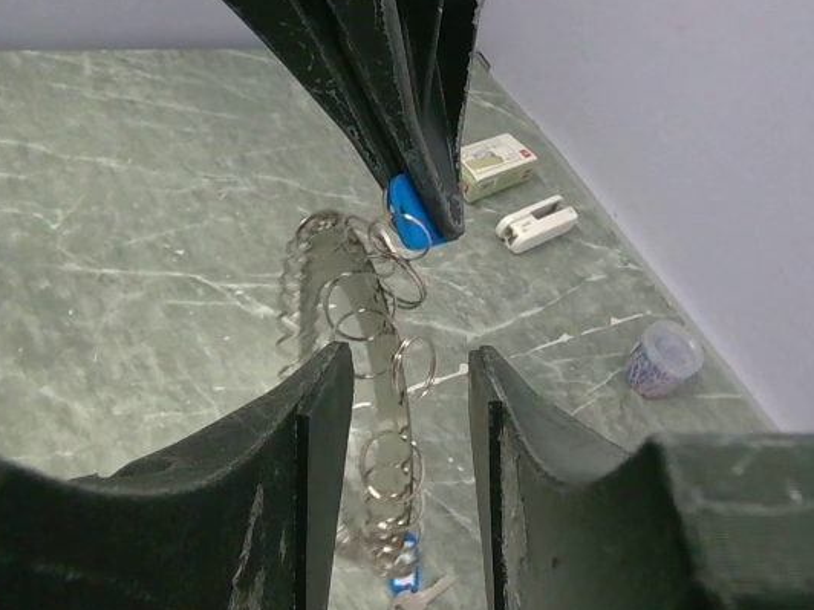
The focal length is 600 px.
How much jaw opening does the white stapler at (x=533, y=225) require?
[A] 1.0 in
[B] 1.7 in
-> [B]
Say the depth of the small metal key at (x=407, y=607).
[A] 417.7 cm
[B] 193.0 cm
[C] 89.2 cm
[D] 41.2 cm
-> [D]
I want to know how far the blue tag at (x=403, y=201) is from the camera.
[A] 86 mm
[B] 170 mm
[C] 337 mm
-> [B]
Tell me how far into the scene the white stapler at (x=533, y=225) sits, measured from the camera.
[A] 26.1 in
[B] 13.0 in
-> [A]
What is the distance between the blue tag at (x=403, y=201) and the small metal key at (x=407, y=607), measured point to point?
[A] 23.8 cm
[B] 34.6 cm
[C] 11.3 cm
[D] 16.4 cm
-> [B]
